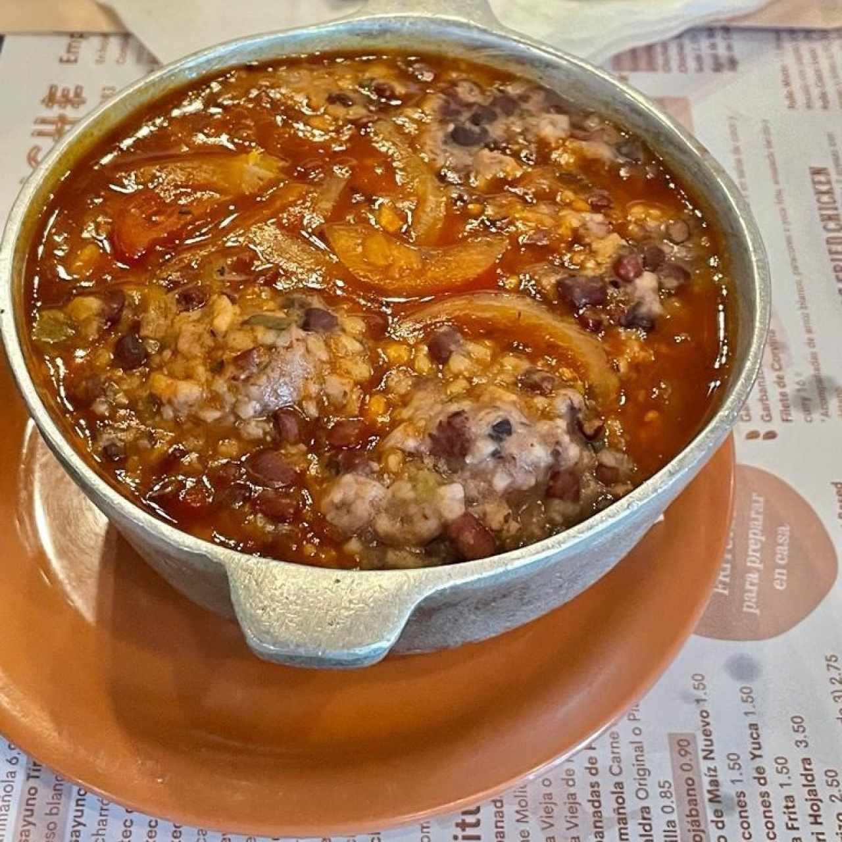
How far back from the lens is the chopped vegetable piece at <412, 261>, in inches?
13.1 in

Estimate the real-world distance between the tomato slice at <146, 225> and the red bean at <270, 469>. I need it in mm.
71 mm

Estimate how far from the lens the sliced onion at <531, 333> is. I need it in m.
0.325 m

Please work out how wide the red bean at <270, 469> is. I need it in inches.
0.3 in

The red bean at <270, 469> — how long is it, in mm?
11 mm

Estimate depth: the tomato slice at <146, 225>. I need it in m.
0.338 m

